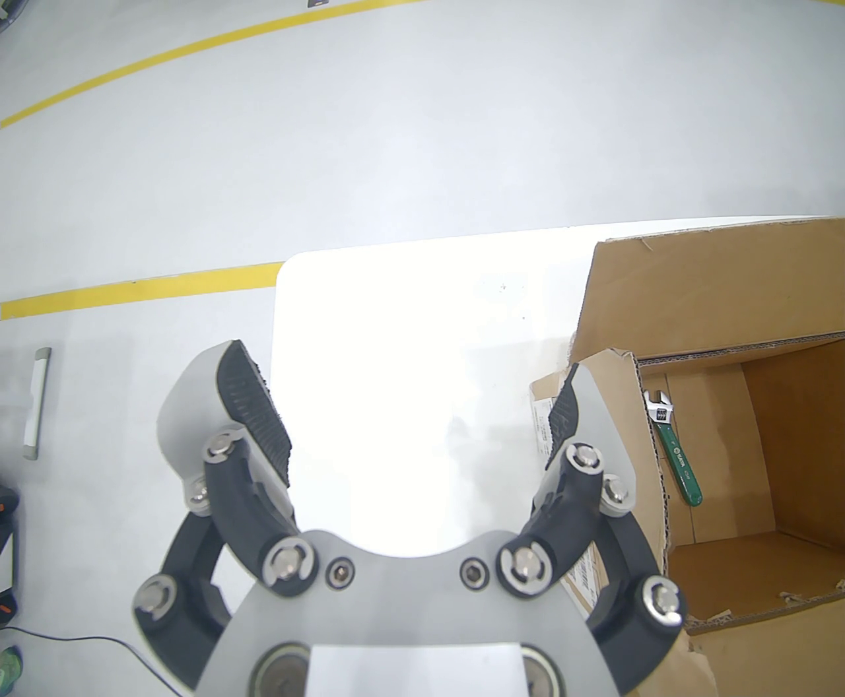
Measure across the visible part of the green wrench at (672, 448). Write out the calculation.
Physical size: about 14.8 cm
Edges: (654, 393), (691, 506)
Size in pixels = sqrt((691 - 654)^2 + (506 - 393)^2) = 119 px
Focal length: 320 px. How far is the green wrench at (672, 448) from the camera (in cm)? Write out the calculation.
Depth = focal length * physical size / size in pixels = 320 * 14.8 / 119 = 39.8 cm
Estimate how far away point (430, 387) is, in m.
0.46
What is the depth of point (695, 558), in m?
0.34
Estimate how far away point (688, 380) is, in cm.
41.0
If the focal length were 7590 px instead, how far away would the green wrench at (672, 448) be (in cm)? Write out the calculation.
Depth = focal length * physical size / size in pixels = 7590 * 14.8 / 119 = 944.0 cm
